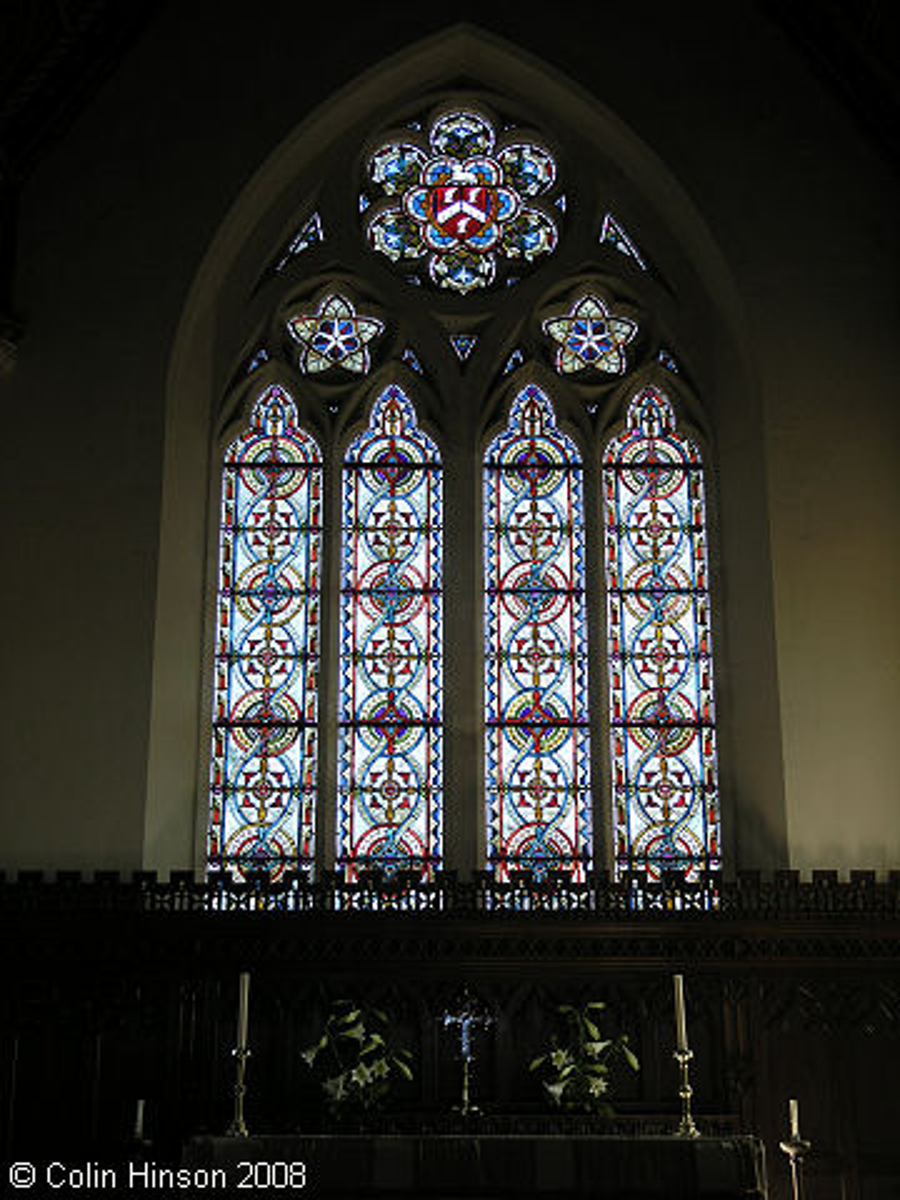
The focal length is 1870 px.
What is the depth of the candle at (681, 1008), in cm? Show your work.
Edges: (677, 972), (682, 1052)
Physical size ≈ 35.1 cm
Size in pixels = √((682 − 677)² + (1052 − 972)²) = 80 px
Distance from the camera = focal length × physical size ÷ size in pixels = 1870 × 35.1 ÷ 80 = 820.5 cm
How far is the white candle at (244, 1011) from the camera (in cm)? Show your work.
Edges: (245, 971), (242, 1050)
Physical size ≈ 35.6 cm
Size in pixels = √((245 − 242)² + (1050 − 971)²) = 79 px
Distance from the camera = focal length × physical size ÷ size in pixels = 1870 × 35.6 ÷ 79 = 842.7 cm
